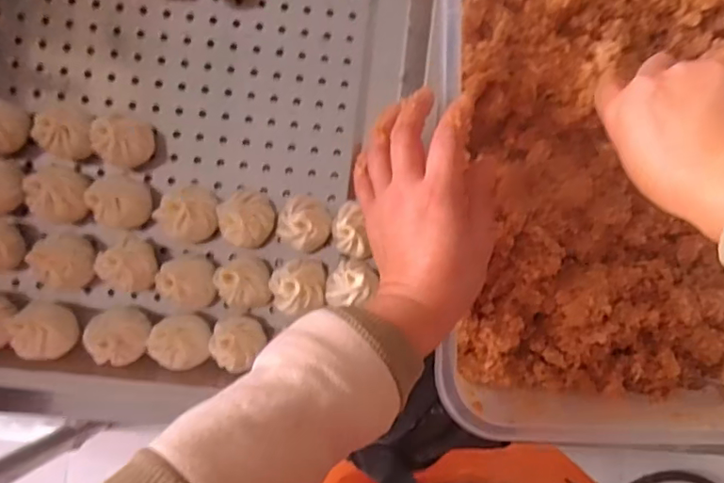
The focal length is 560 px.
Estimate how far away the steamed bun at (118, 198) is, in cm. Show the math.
Edges: (85, 202), (153, 202)
Real size ≈ 4.8 cm
Size in the image = 153 - 85 = 68 px
Distance from the camera = focal length × real size / size in the image = 560 × 4.8 / 68 = 39.5 cm
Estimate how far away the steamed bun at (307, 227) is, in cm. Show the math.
Edges: (305, 196), (305, 252)
Real size ≈ 4.1 cm
Size in the image = 252 - 196 = 56 px
Distance from the camera = focal length × real size / size in the image = 560 × 4.1 / 56 = 41.0 cm
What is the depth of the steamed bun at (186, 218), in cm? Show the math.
Edges: (153, 215), (217, 215)
Real size ≈ 4.5 cm
Size in the image = 217 - 153 = 64 px
Distance from the camera = focal length × real size / size in the image = 560 × 4.5 / 64 = 39.4 cm
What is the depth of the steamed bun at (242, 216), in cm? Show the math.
Edges: (217, 219), (275, 219)
Real size ≈ 4.1 cm
Size in the image = 275 - 217 = 58 px
Distance from the camera = focal length × real size / size in the image = 560 × 4.1 / 58 = 39.6 cm
